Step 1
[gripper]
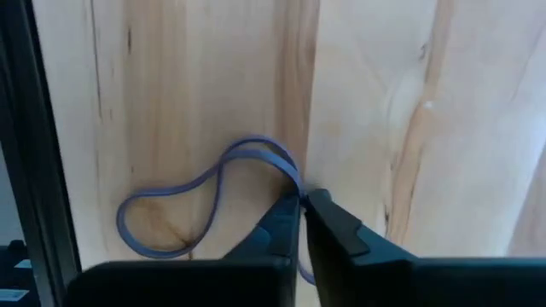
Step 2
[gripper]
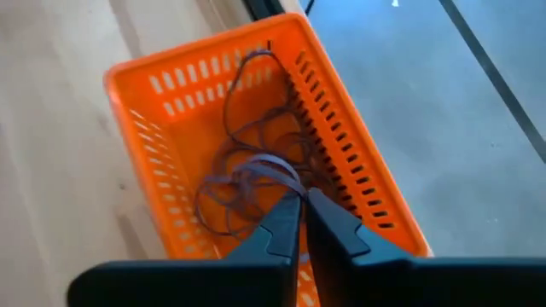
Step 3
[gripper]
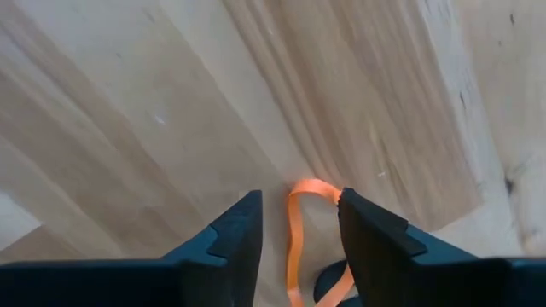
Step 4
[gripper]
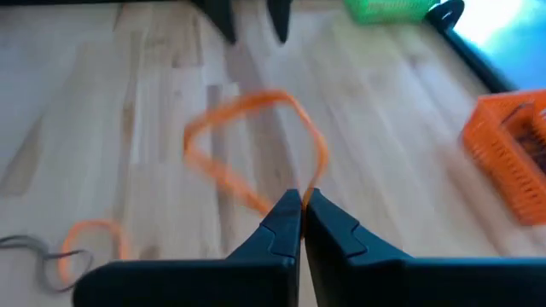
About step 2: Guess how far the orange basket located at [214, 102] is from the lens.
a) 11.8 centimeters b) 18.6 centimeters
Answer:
b
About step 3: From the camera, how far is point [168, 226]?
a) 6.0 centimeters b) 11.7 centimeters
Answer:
b
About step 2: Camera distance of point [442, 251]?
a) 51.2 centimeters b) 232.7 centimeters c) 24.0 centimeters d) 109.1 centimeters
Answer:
d
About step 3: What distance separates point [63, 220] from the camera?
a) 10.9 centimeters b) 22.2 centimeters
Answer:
a
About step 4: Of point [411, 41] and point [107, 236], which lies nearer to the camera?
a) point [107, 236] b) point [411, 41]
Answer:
a
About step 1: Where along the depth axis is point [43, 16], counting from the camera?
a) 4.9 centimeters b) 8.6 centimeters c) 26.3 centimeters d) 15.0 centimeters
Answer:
b
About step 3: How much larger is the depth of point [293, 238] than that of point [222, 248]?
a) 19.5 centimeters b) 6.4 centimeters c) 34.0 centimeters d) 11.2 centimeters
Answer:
b
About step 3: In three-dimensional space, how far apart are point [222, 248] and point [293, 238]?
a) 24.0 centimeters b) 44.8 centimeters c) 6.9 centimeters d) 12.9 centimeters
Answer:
c
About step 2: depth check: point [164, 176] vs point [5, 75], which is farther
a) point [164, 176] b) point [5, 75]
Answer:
b
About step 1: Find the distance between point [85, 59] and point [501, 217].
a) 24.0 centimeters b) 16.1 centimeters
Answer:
b
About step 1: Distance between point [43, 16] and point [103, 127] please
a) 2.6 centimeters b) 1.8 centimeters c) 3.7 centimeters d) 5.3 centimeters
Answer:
c
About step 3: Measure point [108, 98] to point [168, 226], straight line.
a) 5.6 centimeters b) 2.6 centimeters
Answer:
a
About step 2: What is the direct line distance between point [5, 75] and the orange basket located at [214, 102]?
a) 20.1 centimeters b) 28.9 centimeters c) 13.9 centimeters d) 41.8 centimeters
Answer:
c
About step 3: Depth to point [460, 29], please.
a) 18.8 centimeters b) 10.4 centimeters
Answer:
b
